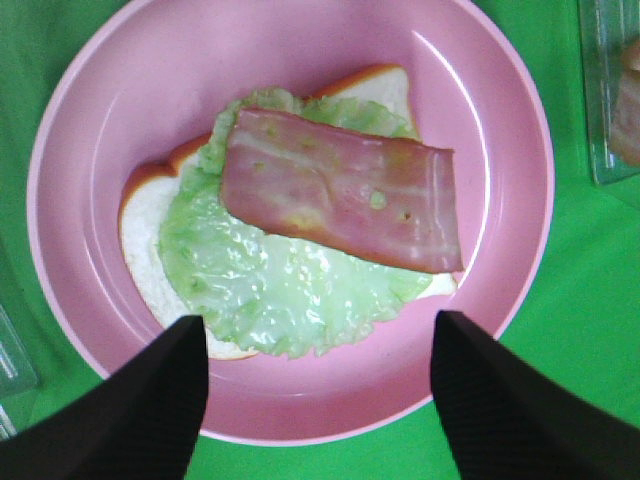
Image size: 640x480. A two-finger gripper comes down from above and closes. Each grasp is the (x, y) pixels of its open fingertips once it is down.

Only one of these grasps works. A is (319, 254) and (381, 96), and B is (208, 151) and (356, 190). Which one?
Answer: A

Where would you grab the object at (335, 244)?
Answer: [[324, 263], [356, 94]]

